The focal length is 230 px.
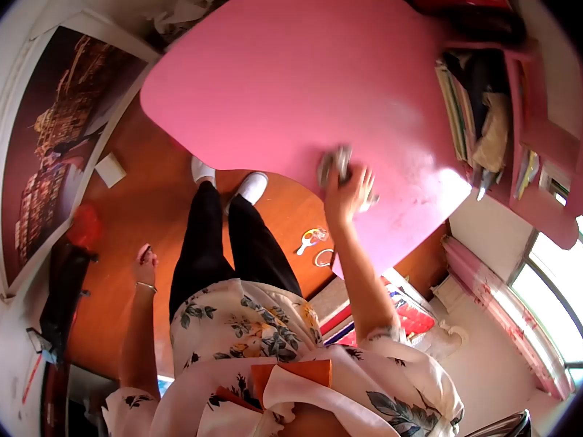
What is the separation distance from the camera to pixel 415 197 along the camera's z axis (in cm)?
52.5

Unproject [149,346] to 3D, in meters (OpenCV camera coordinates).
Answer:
(-0.281, 0.259, 0.330)

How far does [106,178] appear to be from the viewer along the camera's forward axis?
2.404ft

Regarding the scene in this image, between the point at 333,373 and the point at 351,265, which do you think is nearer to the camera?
the point at 333,373

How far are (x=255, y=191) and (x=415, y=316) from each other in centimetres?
178.8

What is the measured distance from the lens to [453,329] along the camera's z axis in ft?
6.95

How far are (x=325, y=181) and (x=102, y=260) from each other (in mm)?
1296

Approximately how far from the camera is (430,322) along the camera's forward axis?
2.13m

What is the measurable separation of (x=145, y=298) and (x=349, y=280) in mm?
417

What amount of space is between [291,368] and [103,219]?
46.35 inches

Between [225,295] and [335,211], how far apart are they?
10.20 inches

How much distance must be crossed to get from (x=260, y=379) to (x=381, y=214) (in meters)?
0.46

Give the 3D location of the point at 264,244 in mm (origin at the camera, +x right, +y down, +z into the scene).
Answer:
(-87, 84, 729)

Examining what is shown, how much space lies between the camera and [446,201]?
0.58 metres

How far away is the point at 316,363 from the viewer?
188 mm

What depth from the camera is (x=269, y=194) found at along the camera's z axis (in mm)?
1137

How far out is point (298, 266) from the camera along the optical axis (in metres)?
1.49

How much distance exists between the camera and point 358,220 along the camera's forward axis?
0.52m

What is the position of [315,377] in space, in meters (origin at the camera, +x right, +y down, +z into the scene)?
(0.026, 0.154, 0.177)
